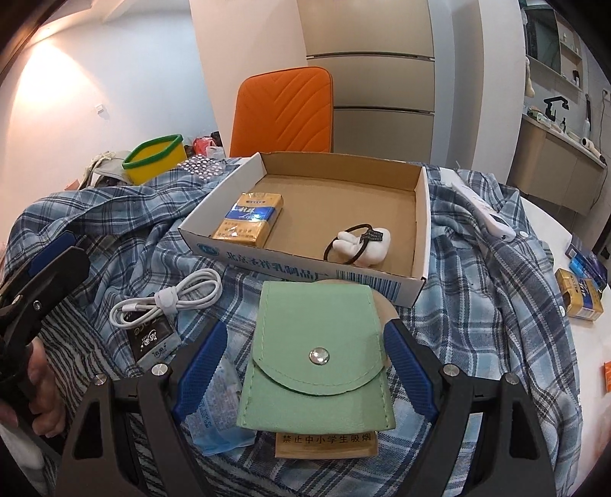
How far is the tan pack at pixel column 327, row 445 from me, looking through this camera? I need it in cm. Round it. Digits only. 9
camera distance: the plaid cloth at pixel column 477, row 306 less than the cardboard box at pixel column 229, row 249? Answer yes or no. Yes
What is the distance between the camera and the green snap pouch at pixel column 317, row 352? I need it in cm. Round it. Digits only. 11
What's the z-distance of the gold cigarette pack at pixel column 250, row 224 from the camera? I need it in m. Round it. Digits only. 0.24
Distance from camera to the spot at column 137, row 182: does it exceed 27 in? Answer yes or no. No
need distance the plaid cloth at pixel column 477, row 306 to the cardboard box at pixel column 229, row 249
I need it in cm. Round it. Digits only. 22
